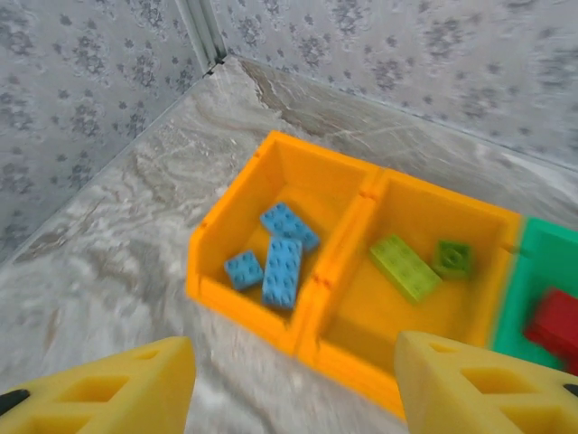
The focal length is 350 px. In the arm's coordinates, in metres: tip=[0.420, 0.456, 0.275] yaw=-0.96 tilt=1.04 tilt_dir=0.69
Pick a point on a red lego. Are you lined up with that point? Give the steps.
Red lego: at (553, 329)
Spot straight below the gripper: (332, 419)
Gap right in the picture: about 0.180 m
Gap up in the picture: about 0.056 m
Picture right, in the arm's axes = (cos(yaw), sin(yaw)) = (cos(-0.96), sin(-0.96)) = (0.574, -0.819)
Picture up, in the arm's axes = (-sin(yaw), cos(yaw)) = (0.819, 0.574)
Move = gap right * picture right + gap up * picture up = 0.180 * (0.574, -0.819) + 0.056 * (0.819, 0.574) = (0.149, -0.115) m
Goal = tip + move = (0.420, 0.456) + (0.149, -0.115) = (0.569, 0.341) m
Distance to move = sqrt(0.149^2 + (-0.115)^2) = 0.188 m
Lined up (within 0.02 m)? 0.188 >= 0.02, so no
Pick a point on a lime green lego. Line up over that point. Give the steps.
Lime green lego: at (392, 255)
Spot straight below the gripper: (332, 419)
Gap right in the picture: about 0.068 m
Gap up in the picture: about 0.134 m
Picture right, in the arm's axes = (cos(yaw), sin(yaw)) = (cos(-0.96), sin(-0.96)) = (0.574, -0.819)
Picture up, in the arm's axes = (-sin(yaw), cos(yaw)) = (0.819, 0.574)
Move = gap right * picture right + gap up * picture up = 0.068 * (0.574, -0.819) + 0.134 * (0.819, 0.574) = (0.149, 0.021) m
Goal = tip + move = (0.420, 0.456) + (0.149, 0.021) = (0.569, 0.477) m
Distance to move = sqrt(0.149^2 + 0.021^2) = 0.150 m
Lined up before the move (within 0.02 m)? 0.150 >= 0.02, so no
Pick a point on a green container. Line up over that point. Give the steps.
Green container: at (546, 264)
Spot straight below the gripper: (332, 419)
Gap right in the picture: about 0.191 m
Gap up in the picture: about 0.107 m
Picture right, in the arm's axes = (cos(yaw), sin(yaw)) = (cos(-0.96), sin(-0.96)) = (0.574, -0.819)
Picture up, in the arm's axes = (-sin(yaw), cos(yaw)) = (0.819, 0.574)
Move = gap right * picture right + gap up * picture up = 0.191 * (0.574, -0.819) + 0.107 * (0.819, 0.574) = (0.197, -0.095) m
Goal = tip + move = (0.420, 0.456) + (0.197, -0.095) = (0.617, 0.361) m
Distance to move = sqrt(0.197^2 + (-0.095)^2) = 0.219 m
Lined up before the move (within 0.02 m)? 0.219 >= 0.02, so no
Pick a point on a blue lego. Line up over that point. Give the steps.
Blue lego: at (282, 221)
Spot straight below the gripper: (332, 419)
Gap right in the picture: about -0.038 m
Gap up in the picture: about 0.181 m
Picture right, in the arm's axes = (cos(yaw), sin(yaw)) = (cos(-0.96), sin(-0.96)) = (0.574, -0.819)
Picture up, in the arm's axes = (-sin(yaw), cos(yaw)) = (0.819, 0.574)
Move = gap right * picture right + gap up * picture up = -0.038 * (0.574, -0.819) + 0.181 * (0.819, 0.574) = (0.126, 0.135) m
Goal = tip + move = (0.420, 0.456) + (0.126, 0.135) = (0.546, 0.591) m
Distance to move = sqrt(0.126^2 + 0.135^2) = 0.185 m
Lined up before the move (within 0.02 m)? 0.185 >= 0.02, so no
